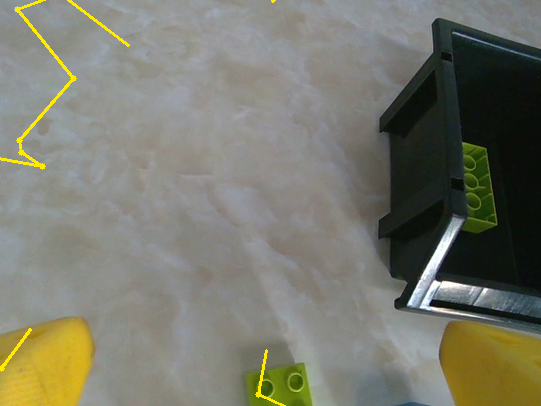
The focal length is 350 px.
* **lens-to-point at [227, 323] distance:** 20.3 cm.
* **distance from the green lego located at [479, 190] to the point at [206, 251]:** 19.7 cm.
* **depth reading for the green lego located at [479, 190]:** 25.2 cm.
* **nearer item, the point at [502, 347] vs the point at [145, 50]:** The point at [502, 347].
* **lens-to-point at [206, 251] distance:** 21.7 cm.
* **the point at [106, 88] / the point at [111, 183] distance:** 7.7 cm.
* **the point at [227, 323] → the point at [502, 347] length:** 15.4 cm.
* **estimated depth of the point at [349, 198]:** 25.4 cm.
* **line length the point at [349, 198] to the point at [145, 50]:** 19.3 cm.
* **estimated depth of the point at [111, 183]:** 22.2 cm.
